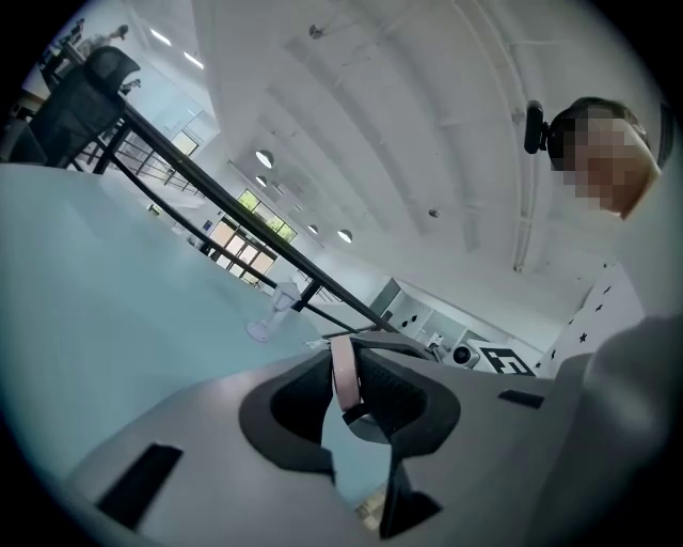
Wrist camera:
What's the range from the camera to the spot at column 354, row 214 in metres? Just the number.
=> 5.68
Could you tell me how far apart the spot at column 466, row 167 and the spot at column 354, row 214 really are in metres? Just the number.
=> 4.09
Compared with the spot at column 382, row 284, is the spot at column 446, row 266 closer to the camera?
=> yes
